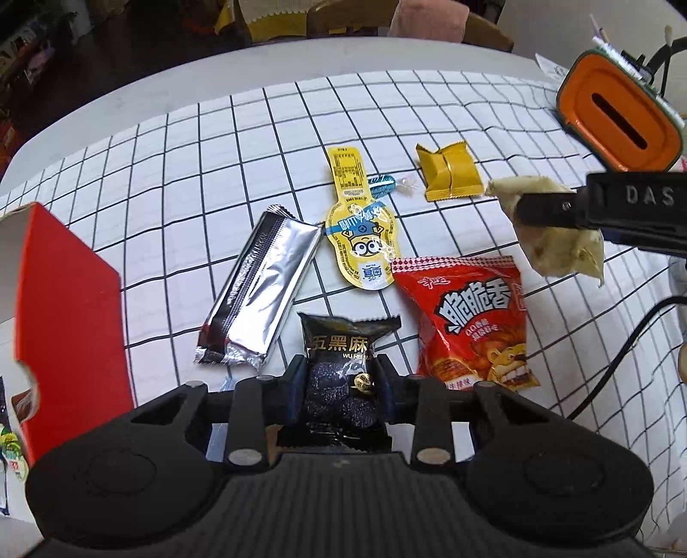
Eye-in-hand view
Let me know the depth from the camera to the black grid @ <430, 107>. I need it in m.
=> 0.315 m
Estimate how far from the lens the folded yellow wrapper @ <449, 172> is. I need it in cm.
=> 25.2 cm
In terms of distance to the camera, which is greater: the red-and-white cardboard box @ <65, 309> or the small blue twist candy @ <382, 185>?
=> the small blue twist candy
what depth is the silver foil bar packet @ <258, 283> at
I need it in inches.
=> 7.9 in
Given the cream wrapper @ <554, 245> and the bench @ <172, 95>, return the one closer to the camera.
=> the cream wrapper
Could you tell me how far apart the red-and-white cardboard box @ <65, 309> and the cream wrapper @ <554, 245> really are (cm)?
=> 27.5 cm
